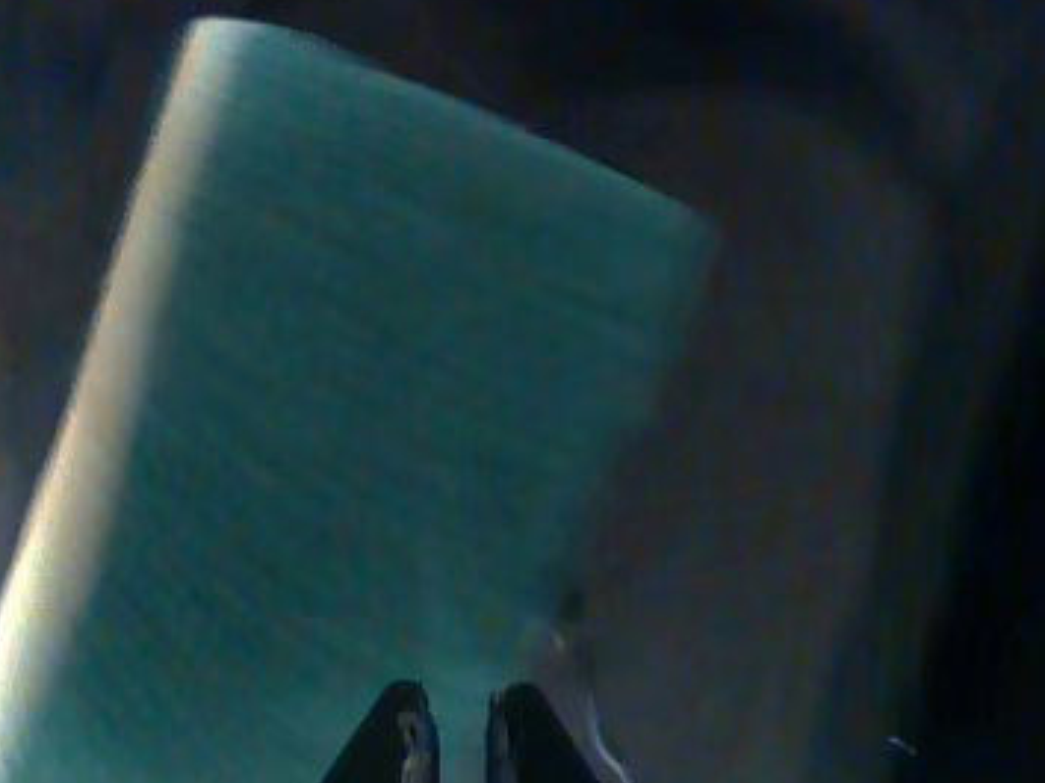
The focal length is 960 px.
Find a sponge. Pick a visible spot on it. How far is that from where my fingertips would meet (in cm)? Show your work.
Where the fingertips would meet: pixel (453, 735), depth ≈ 9.5 cm
Sponge: pixel (399, 293), depth ≈ 13.8 cm
Ahead = object depth − fingertip depth = 13.8 − 9.5 = 4.3 cm
Right of the fingertips ≈ -0.8 cm
Down from the fingertips ≈ -4.8 cm
Distance = √(ahead² + right² + down²) = √(4.3² + (-0.8)² + (-4.8)²) = 6.5 cm
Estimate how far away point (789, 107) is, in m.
0.131
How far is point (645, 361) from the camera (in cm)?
13.9
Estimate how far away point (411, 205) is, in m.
0.135
